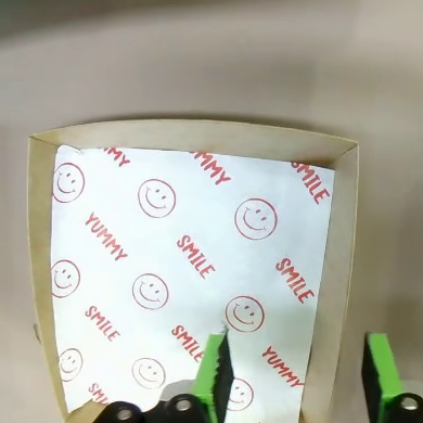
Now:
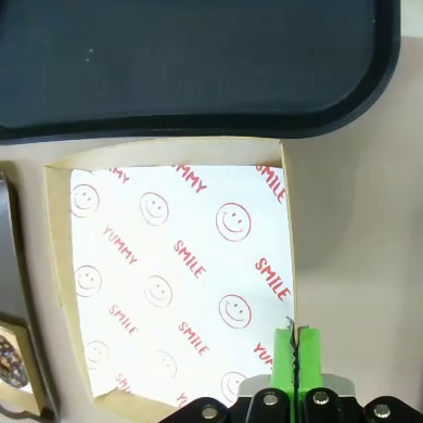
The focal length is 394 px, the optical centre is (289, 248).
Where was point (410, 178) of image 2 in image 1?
[408, 123]
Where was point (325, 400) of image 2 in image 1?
on the gripper
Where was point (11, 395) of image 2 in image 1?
out of view
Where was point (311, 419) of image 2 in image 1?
on the gripper
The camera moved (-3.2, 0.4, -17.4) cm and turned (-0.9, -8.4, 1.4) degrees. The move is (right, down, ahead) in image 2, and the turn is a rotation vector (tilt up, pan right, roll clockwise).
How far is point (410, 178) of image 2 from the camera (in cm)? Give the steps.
Same point in image 1: (408, 123)
Lens distortion: too large to triangulate
Depth ≈ 31.6 cm
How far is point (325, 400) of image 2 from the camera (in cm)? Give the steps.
Same point in image 1: it moves with the camera, so can't triangulate
Depth ≈ 10.1 cm
